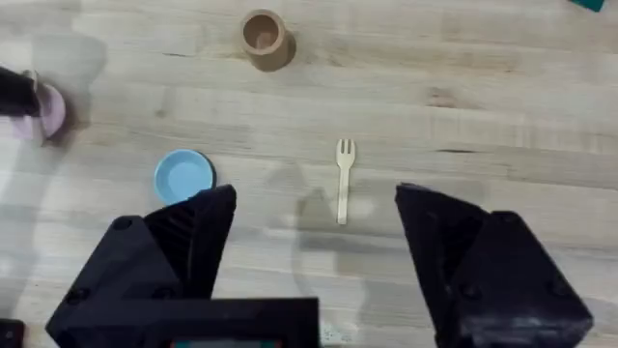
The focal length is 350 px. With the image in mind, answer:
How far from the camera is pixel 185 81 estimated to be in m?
0.49

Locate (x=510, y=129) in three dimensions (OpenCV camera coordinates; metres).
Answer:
(0.263, -0.053, 0.471)

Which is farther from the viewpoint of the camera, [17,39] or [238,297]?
[17,39]

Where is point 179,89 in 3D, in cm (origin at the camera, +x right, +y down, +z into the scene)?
(-18.6, -11.0, 49.0)

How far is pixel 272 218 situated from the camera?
0.47 m

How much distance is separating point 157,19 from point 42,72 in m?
0.18

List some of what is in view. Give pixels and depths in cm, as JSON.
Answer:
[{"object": "fork", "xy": [344, 179], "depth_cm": 47.1}, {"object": "wooden cup", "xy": [265, 36], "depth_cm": 46.7}]

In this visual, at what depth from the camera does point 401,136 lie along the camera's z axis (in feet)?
1.56

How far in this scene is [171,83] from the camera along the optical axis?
491 millimetres

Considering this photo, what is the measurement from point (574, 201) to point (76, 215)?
0.66 meters

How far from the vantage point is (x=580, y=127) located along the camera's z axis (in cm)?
46.8

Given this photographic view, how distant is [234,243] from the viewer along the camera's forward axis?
18.54 inches

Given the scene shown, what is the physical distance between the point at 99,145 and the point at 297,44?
12.07 inches

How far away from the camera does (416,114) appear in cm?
47.7

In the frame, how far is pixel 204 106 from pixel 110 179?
0.16 meters

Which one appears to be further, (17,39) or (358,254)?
(17,39)

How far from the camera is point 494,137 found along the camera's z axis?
0.47 meters
